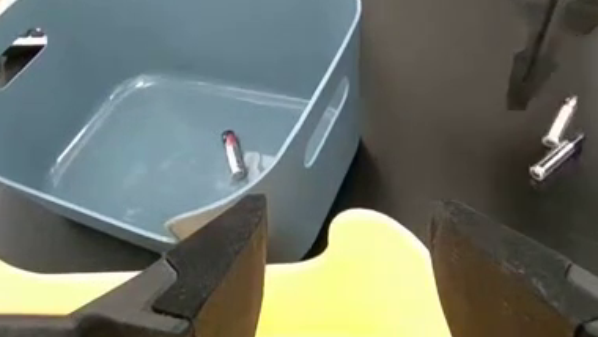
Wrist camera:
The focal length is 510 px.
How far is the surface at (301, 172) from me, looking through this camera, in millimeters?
266 mm.
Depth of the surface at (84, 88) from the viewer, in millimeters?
443 mm.
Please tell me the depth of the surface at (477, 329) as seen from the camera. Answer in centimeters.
8.5 cm.
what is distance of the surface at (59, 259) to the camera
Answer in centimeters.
38.3 cm.
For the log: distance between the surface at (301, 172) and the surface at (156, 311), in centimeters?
20.5 cm.
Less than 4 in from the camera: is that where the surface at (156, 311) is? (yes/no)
Yes.
